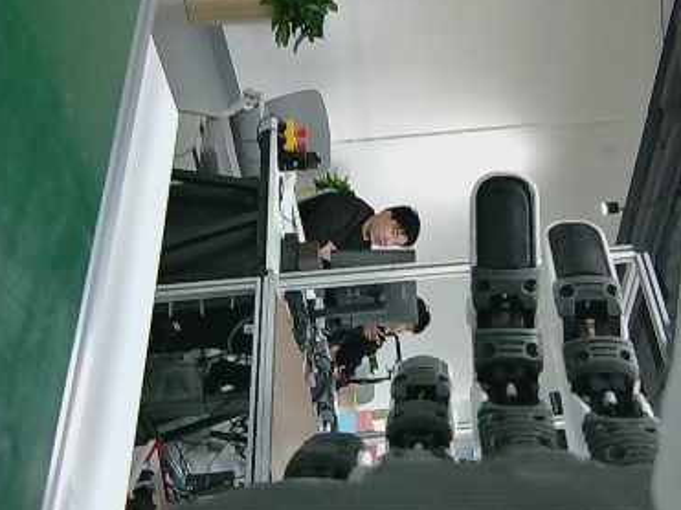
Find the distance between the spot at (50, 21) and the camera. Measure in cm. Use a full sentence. From the lens, the spot at (50, 21) is about 32.3 centimeters away.
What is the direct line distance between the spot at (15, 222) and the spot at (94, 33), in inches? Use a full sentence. As the crow flies, the spot at (15, 222) to the spot at (94, 33) is 4.9 inches.
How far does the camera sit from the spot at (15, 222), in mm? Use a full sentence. The spot at (15, 222) has a depth from the camera of 279 millimeters.
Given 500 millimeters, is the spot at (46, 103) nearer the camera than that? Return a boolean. True
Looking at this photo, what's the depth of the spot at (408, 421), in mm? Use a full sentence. The spot at (408, 421) has a depth from the camera of 190 millimeters.
